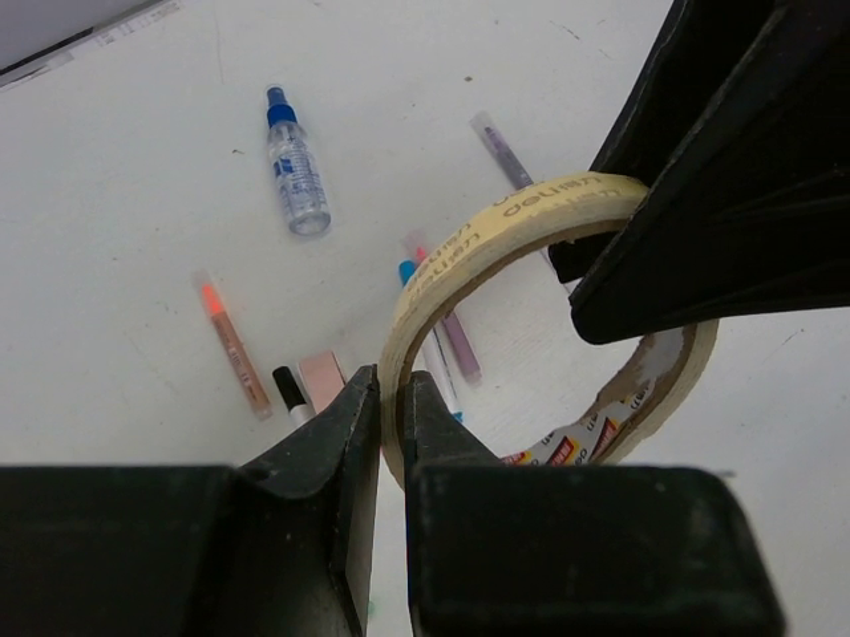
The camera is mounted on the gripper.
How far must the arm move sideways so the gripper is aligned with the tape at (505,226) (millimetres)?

24 millimetres to the right, more or less.

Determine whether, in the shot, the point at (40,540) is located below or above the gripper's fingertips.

In the shot, the point at (40,540) is below the gripper's fingertips.

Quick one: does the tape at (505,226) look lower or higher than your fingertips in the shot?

In the shot, the tape at (505,226) appears higher than the fingertips.

